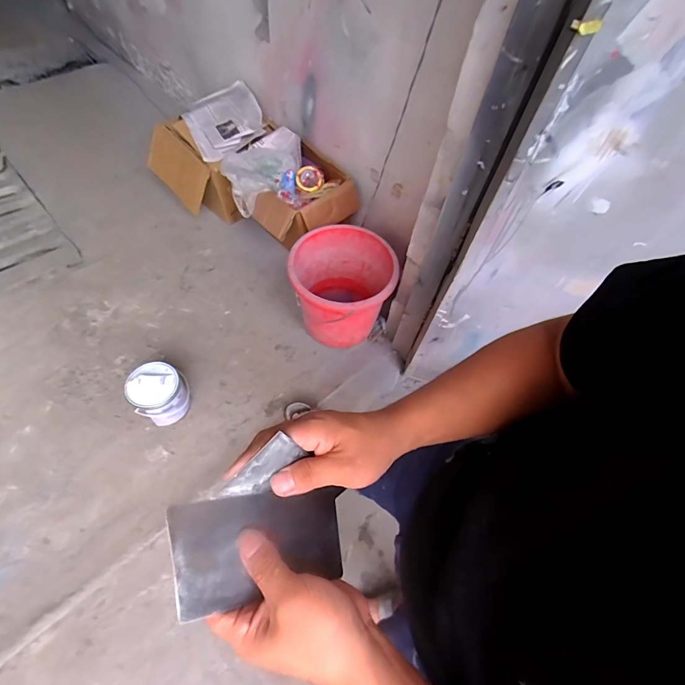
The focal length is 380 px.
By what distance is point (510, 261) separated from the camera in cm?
86.9

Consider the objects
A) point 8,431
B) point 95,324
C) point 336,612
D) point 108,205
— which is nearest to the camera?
point 336,612

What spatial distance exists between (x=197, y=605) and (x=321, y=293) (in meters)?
1.40

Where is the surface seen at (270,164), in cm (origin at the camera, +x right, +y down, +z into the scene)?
(-28.7, -70.5, 149.0)

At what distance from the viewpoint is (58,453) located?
117.8 centimetres

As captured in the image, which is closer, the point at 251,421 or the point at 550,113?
the point at 550,113

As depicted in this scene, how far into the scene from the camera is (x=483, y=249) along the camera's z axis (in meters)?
0.85

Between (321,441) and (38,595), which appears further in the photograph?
(38,595)

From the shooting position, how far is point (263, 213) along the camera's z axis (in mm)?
1478

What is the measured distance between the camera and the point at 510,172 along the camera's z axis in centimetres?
70.5

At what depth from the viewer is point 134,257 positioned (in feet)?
5.52

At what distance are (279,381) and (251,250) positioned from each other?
0.66 metres

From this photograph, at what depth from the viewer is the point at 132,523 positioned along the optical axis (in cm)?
109.4

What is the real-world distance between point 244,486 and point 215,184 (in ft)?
5.45

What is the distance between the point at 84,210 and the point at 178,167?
553 mm

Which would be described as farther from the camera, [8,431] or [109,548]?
[8,431]

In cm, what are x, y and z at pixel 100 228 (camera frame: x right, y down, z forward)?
(-113.3, -53.5, 175.7)

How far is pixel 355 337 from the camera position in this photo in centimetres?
141.2

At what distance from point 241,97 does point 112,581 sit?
1.87 m

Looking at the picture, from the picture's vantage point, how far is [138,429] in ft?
4.05

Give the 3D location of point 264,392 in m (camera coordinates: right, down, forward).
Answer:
(-0.288, 0.184, 1.387)

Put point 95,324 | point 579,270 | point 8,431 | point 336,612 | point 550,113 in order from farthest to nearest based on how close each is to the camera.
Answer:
point 95,324
point 8,431
point 579,270
point 550,113
point 336,612

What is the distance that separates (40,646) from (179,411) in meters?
0.64
